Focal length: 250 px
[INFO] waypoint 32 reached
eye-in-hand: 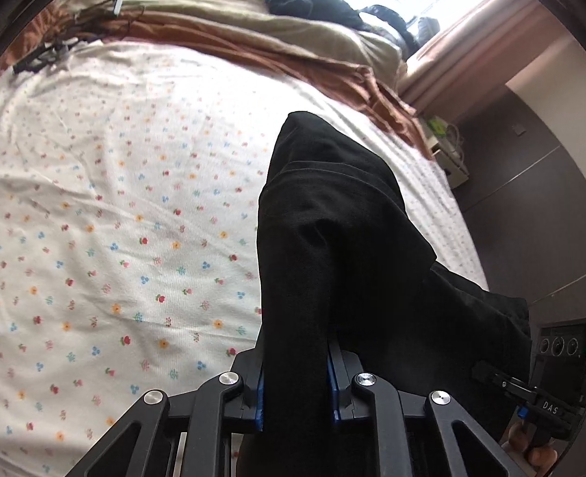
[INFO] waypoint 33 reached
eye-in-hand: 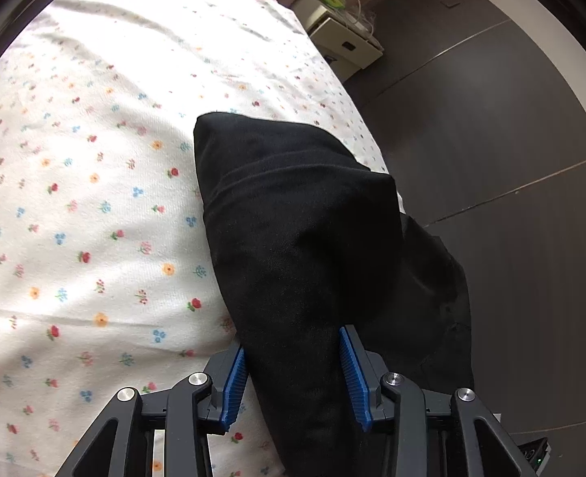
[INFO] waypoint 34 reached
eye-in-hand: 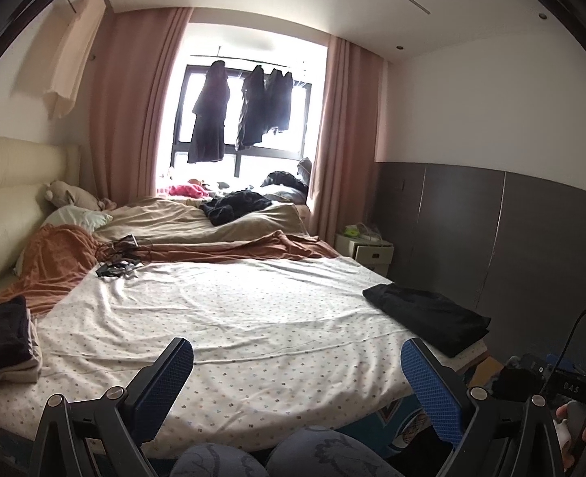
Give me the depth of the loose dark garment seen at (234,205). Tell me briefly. 1533 millimetres.
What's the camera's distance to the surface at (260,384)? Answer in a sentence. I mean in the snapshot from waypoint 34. It's roughly 383 millimetres from the lens.
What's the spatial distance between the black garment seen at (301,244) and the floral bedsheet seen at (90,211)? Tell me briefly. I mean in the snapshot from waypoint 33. ~144 millimetres
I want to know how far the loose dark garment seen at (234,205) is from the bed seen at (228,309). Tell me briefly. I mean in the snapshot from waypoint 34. Around 988 millimetres, point to point.
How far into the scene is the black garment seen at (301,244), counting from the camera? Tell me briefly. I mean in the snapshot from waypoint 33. Roughly 118 millimetres from the viewpoint.
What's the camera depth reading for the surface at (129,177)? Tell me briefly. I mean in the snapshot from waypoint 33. 151 millimetres.
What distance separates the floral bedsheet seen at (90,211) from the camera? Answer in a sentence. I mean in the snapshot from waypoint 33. The floral bedsheet seen at (90,211) sits about 127 millimetres away.
